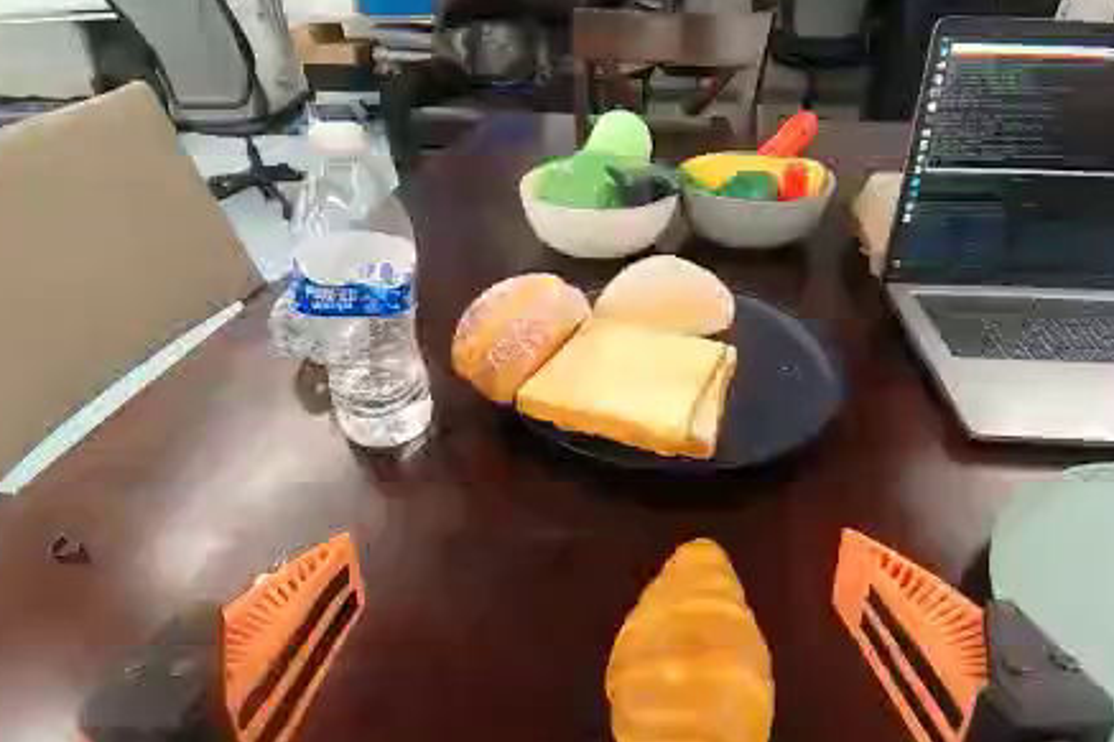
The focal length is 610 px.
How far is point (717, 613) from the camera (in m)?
0.25
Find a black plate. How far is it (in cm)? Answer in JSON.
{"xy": [796, 399], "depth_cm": 42.4}
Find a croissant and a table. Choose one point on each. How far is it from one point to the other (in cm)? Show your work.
Croissant: at (694, 715), depth ≈ 22.1 cm
Table: at (485, 682), depth ≈ 27.1 cm
Offset in the image plane ≈ 8.6 cm
Depth offset = 27.1 - 22.1 = 5.0 cm
Distance = sqrt(offset in the image plane^2 + depth offset^2) = sqrt(8.6^2 + 5.0^2) = 9.9 cm
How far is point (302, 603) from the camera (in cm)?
14.7
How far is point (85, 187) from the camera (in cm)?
58.4
